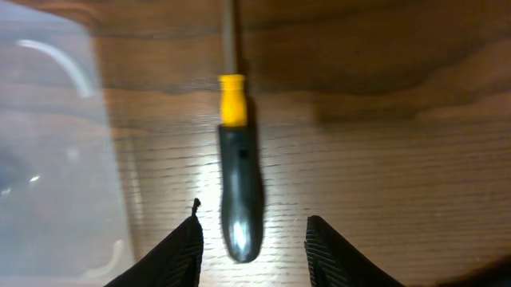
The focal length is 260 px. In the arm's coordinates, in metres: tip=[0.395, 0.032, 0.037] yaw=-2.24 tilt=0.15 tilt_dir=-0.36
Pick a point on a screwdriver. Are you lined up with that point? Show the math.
Screwdriver: pixel (242, 194)
Spot straight below the gripper: (256, 190)
Offset right in the image ≈ -0.007 m
Offset up in the image ≈ -0.001 m
Image right, in the arm's axes = (cos(yaw), sin(yaw)) = (cos(-2.24), sin(-2.24)) = (-0.620, -0.784)
Image up, in the arm's axes = (-sin(yaw), cos(yaw)) = (0.784, -0.620)
Move = offset right · image right + offset up · image up = -0.007 · (-0.620, -0.784) + (-0.001) · (0.784, -0.620) = (0.004, 0.006) m
Target = tip + move = (0.395, 0.032) + (0.004, 0.006) = (0.399, 0.038) m
Distance to move = √(0.004² + 0.006²) = 0.007 m
Lined up (within 0.02 m)? 0.007 < 0.02, so yes
